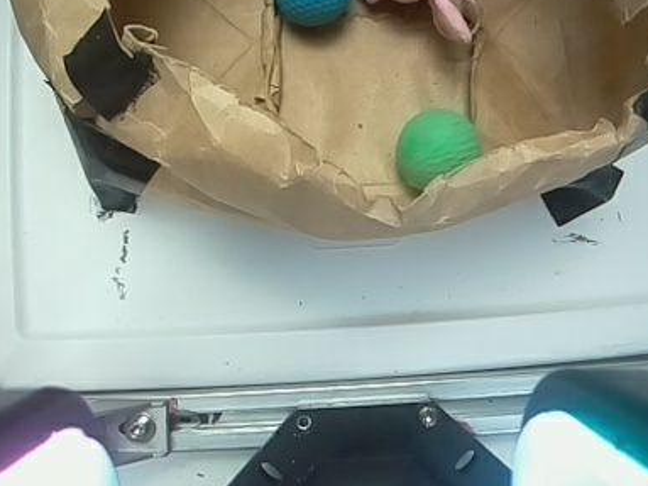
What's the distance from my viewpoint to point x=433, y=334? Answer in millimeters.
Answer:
286 millimeters
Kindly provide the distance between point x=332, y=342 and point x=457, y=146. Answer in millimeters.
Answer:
114 millimeters
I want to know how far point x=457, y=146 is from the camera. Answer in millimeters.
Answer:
262 millimeters
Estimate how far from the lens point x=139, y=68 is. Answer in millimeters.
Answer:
173 millimeters
